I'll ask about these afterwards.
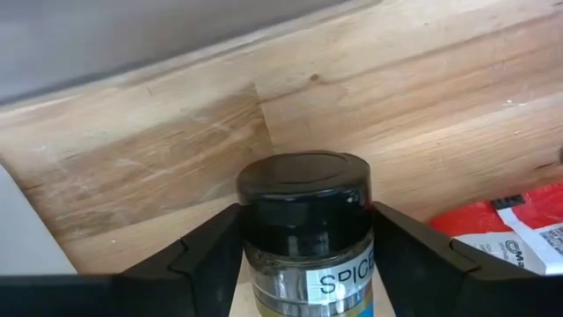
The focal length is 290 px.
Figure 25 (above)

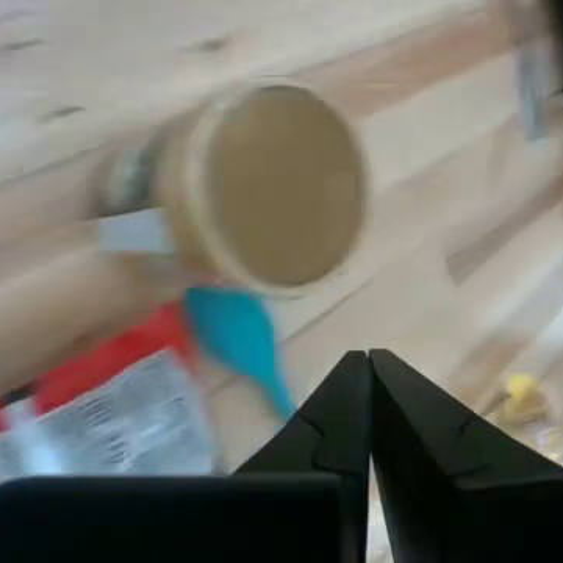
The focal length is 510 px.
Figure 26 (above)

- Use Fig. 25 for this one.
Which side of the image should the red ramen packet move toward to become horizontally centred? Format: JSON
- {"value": "left"}
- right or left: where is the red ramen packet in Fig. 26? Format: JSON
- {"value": "left"}
